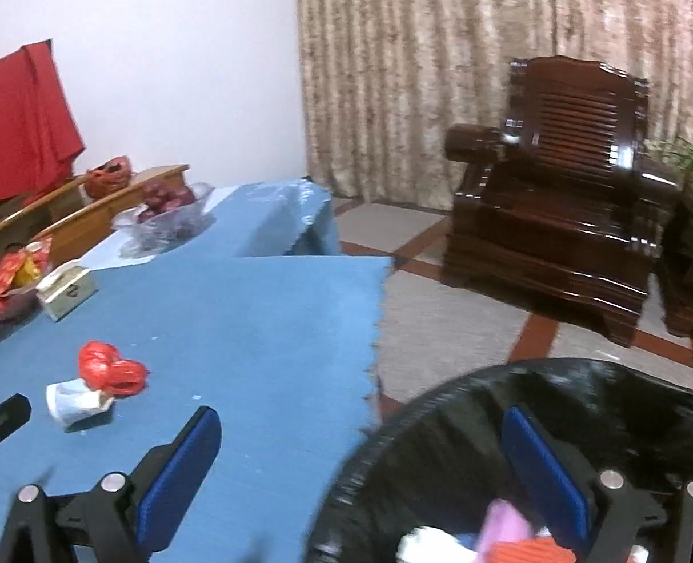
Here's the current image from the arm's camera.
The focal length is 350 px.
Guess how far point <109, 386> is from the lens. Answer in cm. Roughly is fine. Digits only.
31
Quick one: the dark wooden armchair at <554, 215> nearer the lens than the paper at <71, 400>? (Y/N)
N
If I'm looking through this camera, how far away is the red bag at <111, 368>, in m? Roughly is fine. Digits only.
0.32
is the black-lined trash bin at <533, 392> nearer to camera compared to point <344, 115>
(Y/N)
Y
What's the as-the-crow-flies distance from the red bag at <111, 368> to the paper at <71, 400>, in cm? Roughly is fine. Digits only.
6
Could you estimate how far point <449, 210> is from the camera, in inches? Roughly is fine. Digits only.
85
